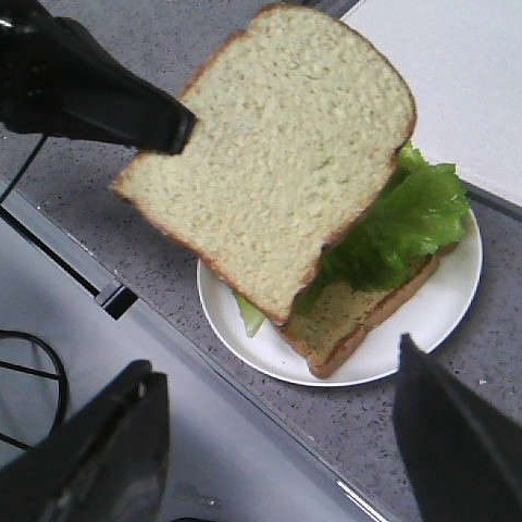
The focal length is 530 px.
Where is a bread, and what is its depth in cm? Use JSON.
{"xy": [306, 113], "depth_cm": 25.6}
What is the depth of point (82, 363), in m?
1.424
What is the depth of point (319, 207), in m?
0.250
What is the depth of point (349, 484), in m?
0.296
